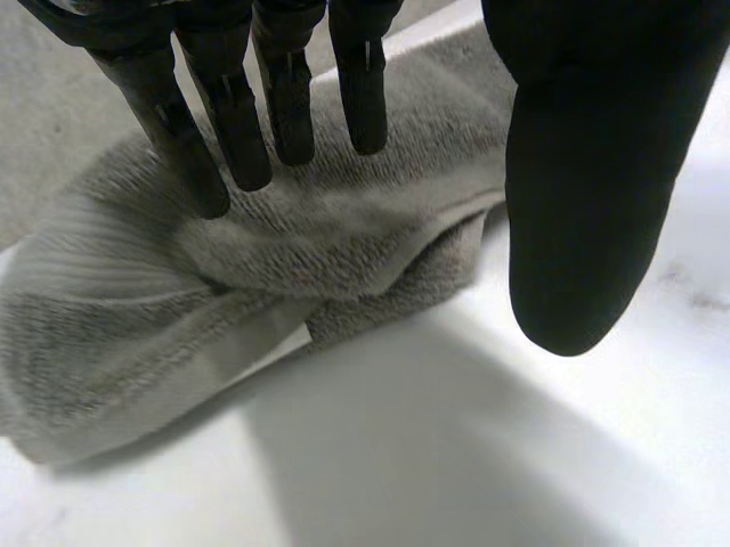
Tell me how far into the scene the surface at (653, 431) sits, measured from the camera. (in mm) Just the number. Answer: 210
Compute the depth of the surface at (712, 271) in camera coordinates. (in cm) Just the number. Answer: 24.4
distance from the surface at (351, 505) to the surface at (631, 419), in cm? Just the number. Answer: 14.3
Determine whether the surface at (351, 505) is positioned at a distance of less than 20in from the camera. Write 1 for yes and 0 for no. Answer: 1
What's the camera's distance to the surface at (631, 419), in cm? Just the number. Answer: 21.3
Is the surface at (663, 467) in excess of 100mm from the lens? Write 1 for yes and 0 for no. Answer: 1
